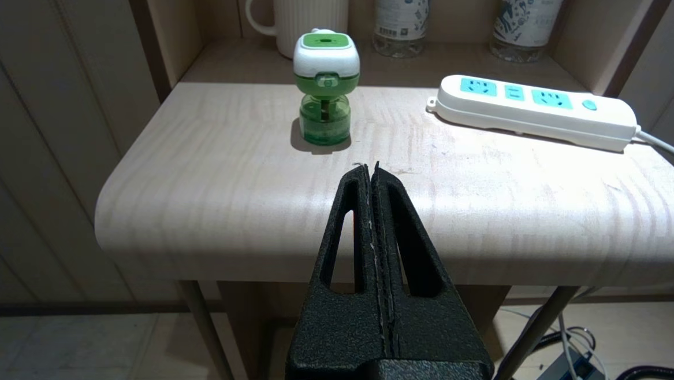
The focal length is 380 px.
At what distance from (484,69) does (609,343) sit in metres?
1.010

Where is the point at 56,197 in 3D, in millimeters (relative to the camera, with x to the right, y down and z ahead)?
(-587, 16, 785)

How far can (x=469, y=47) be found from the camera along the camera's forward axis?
52.0 centimetres

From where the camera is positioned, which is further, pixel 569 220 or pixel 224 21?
pixel 224 21

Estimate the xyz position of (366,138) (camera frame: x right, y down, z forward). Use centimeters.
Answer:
(2.7, -4.7, 34.7)

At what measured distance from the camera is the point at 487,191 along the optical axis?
29.3 centimetres

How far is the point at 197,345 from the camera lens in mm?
993

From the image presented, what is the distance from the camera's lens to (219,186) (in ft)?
0.981

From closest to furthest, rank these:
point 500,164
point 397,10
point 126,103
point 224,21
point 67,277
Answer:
point 500,164 → point 397,10 → point 224,21 → point 126,103 → point 67,277

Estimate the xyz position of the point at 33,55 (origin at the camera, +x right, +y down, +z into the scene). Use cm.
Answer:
(-47.3, -20.8, 58.6)

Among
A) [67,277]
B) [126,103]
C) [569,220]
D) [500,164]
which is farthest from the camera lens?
[67,277]

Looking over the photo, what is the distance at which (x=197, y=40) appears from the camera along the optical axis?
481 mm

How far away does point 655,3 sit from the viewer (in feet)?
1.180

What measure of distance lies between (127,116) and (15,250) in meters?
0.543

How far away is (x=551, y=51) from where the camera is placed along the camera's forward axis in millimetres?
505

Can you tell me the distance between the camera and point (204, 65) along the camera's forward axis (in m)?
0.457

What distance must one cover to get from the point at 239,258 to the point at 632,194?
0.307 metres

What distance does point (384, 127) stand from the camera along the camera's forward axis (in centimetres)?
36.1

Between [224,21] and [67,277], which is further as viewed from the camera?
[67,277]

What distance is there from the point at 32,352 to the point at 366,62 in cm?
113.7

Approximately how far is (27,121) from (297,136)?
605 millimetres

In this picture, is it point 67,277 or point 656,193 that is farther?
point 67,277

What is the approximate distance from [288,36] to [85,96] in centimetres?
40.2
